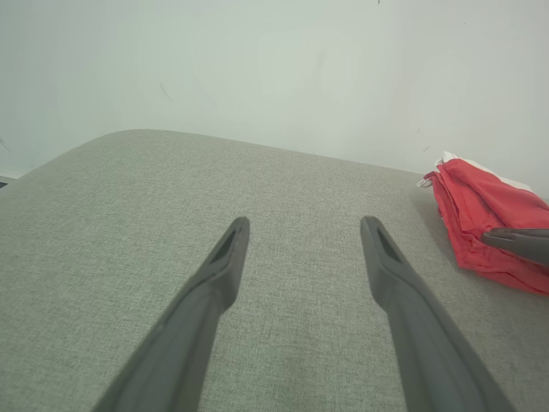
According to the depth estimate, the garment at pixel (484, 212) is 25.4 cm from the camera.
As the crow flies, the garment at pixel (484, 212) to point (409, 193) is 10.9 cm.
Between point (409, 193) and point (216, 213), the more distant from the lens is point (409, 193).
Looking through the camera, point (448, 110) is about 54.3 cm away.
